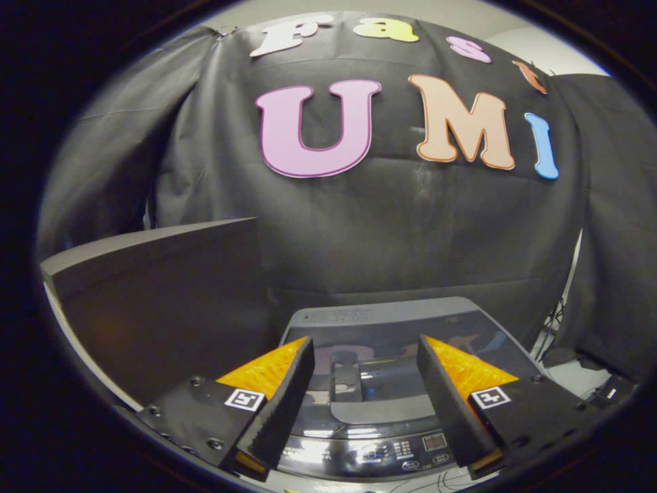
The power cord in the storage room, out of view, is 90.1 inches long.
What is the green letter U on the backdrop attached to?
The letter U is purple, not green, and it is on the black backdrop.
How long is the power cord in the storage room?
90.1 inches
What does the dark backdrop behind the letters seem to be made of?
It seems to be made of fabric.
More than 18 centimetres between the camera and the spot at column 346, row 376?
Yes.
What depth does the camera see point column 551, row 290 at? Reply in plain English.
43.6 centimetres or so.
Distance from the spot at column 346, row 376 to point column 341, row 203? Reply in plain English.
Around 35.1 centimetres.
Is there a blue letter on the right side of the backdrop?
Yes, there is.
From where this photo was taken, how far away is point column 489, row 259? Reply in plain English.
44.2 centimetres, roughly.
